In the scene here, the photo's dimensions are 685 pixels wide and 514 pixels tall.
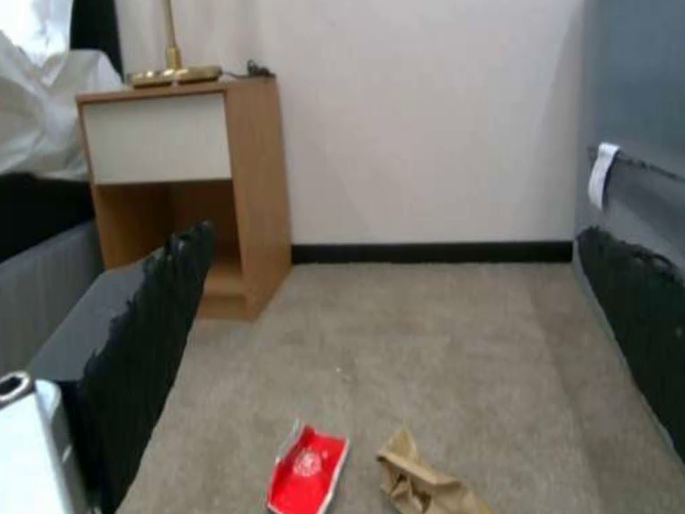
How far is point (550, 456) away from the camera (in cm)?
66.4

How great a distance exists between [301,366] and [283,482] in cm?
30.5

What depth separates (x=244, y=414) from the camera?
81.4 centimetres

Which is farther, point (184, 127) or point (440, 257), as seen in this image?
point (440, 257)

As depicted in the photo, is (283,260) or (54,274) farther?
(283,260)

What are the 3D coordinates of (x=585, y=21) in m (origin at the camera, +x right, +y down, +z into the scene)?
(0.594, -0.433, 1.028)

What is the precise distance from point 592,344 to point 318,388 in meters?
0.569

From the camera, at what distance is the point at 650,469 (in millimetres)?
622

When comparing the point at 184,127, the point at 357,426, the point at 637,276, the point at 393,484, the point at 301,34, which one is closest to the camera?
the point at 637,276

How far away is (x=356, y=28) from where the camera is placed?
119.5 cm

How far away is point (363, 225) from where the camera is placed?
131.8 centimetres

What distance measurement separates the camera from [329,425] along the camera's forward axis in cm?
76.8

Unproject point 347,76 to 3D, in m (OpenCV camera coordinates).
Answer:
(0.013, -0.386, 1.231)

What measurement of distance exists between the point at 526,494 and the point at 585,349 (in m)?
0.370

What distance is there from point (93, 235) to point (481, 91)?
1.080m

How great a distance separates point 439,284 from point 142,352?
1.129m

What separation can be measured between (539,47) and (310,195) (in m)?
0.705

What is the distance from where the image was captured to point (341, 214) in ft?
4.349

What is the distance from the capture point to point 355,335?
1004 mm

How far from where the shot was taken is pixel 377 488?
65.1 centimetres

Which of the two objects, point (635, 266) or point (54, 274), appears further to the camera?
point (54, 274)

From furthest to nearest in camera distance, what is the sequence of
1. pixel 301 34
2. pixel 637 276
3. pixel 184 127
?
pixel 301 34 → pixel 184 127 → pixel 637 276

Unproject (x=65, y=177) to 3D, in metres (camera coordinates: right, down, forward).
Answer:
(-0.678, -0.147, 1.087)
